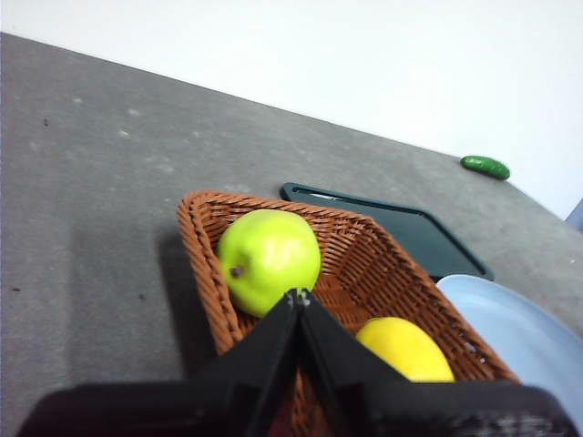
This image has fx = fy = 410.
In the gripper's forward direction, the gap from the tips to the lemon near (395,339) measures 10 cm.
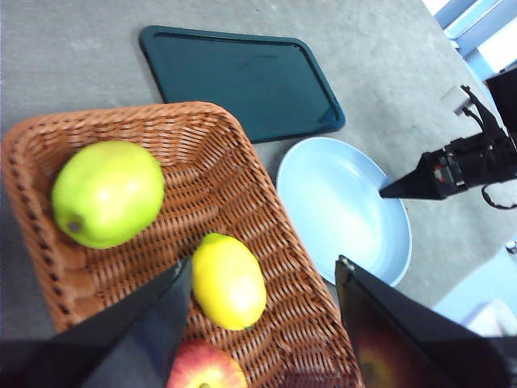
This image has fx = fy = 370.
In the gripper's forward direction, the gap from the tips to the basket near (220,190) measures 23 cm.
